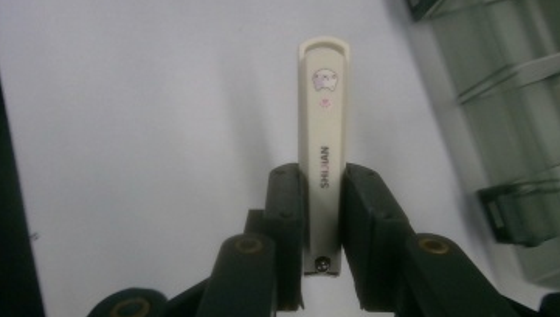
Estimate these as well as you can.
- From the camera's point of view, is the slim cream nail clipper at [323, 128] or the white table sheet at [154, 121] farther away? Answer in JSON.
- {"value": "white table sheet"}
- Camera distance of the spot at [270, 84] (cm)? Answer in JSON.
- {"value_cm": 16.9}
- How far from the camera would you say the spot at [432, 198] is (cm)? Answer in JSON.
- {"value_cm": 16.5}
- camera distance: the spot at [286, 106] less than the spot at [332, 269]? Answer in JSON.
- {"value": false}
- how far the slim cream nail clipper at [323, 128] from the white table sheet at [154, 121]
Measure in cm. Answer in JSON.
- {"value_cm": 10.9}
